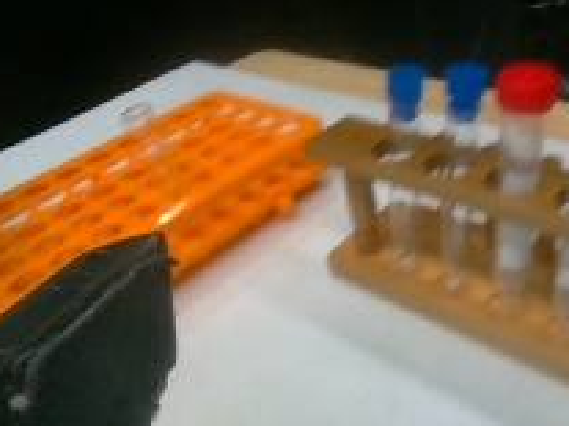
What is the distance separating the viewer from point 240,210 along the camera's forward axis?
381 millimetres

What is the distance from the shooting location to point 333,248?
33.4 cm

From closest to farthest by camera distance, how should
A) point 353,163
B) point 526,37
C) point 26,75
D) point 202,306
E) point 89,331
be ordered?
point 89,331, point 353,163, point 202,306, point 26,75, point 526,37

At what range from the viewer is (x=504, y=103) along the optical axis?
0.199 meters

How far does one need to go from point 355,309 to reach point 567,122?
27.5cm

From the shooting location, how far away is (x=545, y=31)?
5.663 feet

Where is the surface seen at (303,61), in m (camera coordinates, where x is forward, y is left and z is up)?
(0.693, -0.024, 0.173)

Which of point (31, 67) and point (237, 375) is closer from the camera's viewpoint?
point (237, 375)

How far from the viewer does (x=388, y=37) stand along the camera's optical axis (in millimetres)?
1639

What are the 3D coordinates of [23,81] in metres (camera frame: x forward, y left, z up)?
(1.176, 0.466, 0.239)

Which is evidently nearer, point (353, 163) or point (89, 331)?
point (89, 331)

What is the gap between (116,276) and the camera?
8.0cm

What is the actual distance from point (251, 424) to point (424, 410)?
0.077 m

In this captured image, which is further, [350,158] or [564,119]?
[564,119]

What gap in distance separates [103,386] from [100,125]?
1.809 feet

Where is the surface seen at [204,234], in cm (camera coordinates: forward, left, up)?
(36.6, 4.5, -1.3)

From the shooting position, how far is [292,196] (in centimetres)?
41.8

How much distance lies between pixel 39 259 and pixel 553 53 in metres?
1.836

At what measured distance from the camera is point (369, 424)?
0.826 feet

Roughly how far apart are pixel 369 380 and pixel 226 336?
8.4cm

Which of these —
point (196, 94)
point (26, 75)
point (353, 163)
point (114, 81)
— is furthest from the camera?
point (114, 81)

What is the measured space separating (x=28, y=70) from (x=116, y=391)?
48.06 inches

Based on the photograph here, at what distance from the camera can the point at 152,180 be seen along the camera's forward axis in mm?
379
